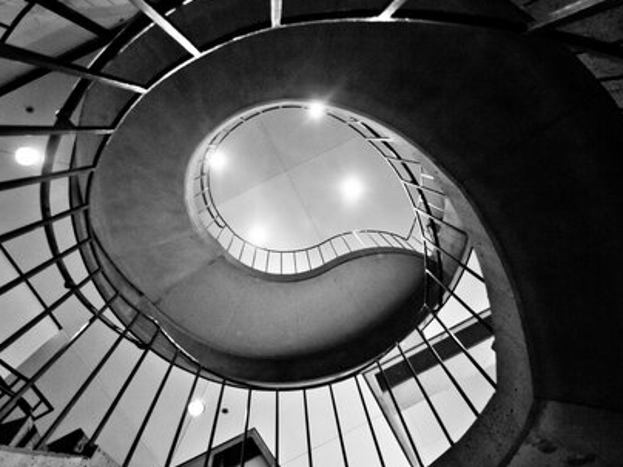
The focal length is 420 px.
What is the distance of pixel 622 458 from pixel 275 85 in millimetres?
3935

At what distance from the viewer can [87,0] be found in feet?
15.4

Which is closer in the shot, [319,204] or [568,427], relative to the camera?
[568,427]

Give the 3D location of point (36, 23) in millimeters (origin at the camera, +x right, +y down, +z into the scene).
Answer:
(-3044, -2331, 4671)

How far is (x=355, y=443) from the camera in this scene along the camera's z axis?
9.67 m

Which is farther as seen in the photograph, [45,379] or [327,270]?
[45,379]

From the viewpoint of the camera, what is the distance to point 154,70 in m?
3.83

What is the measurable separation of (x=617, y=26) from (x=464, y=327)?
7.25 meters

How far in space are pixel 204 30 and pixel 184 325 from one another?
4.19 meters

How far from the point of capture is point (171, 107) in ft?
14.2

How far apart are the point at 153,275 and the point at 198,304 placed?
0.77m

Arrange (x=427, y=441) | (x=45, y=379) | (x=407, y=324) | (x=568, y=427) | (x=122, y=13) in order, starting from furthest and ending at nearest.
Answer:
(x=427, y=441) → (x=45, y=379) → (x=407, y=324) → (x=122, y=13) → (x=568, y=427)

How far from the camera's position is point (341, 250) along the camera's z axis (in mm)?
11825

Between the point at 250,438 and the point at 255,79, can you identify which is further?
the point at 250,438

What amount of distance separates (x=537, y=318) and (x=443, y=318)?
7.05m

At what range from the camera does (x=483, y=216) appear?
305 centimetres

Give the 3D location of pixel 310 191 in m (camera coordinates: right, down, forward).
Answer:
(-0.01, -1.16, 11.40)

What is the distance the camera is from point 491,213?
9.97 feet

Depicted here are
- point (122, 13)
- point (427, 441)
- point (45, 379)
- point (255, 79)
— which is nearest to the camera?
point (255, 79)

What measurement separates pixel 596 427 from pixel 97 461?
3068mm

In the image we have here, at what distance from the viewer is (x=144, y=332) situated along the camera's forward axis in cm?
611

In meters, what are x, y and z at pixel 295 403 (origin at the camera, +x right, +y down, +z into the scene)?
(-0.33, 3.58, 9.05)

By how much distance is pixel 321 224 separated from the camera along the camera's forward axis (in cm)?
1179
